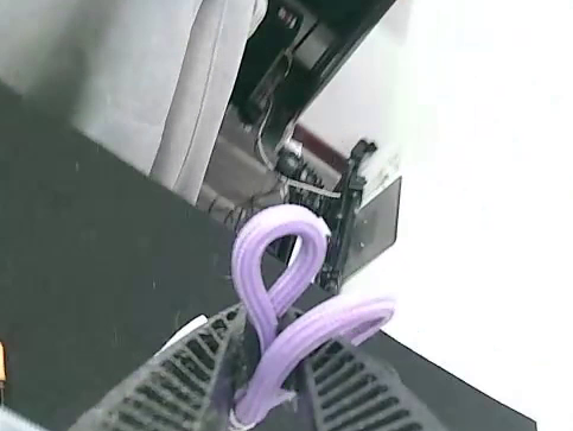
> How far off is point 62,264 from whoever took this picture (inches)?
That's 17.2 in.
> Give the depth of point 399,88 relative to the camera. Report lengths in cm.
I'd estimate 179.2 cm.
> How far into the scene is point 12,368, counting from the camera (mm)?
Around 374 mm.
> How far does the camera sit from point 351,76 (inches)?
I'd estimate 76.9 in.
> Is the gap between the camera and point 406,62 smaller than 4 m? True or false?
True
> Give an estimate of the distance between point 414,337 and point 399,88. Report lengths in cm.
Close to 104.7 cm.
